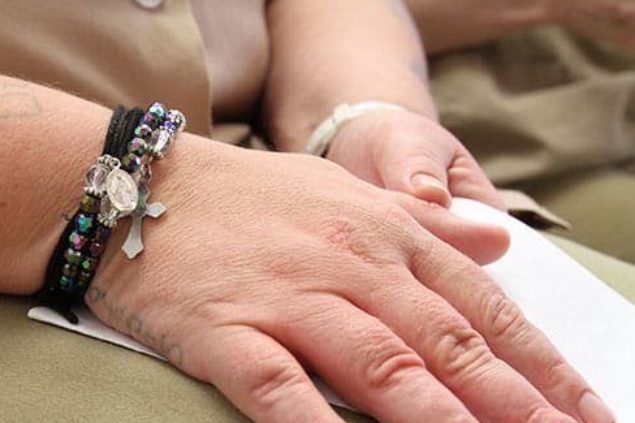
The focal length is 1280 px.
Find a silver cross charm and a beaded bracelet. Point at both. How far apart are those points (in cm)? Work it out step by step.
Silver cross charm: at (138, 221), depth ≈ 40.5 cm
Beaded bracelet: at (109, 202), depth ≈ 39.8 cm
Offset in the image plane ≈ 1.0 cm
Depth offset = 40.5 − 39.8 = 0.7 cm
Straight-line distance = √(offset in the image plane² + depth offset²) = √(1.0² + 0.7²) = 1.2 cm
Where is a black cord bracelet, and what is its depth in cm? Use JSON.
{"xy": [85, 227], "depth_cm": 40.0}
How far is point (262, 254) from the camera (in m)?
0.396
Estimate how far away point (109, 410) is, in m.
0.381
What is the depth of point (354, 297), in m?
0.391
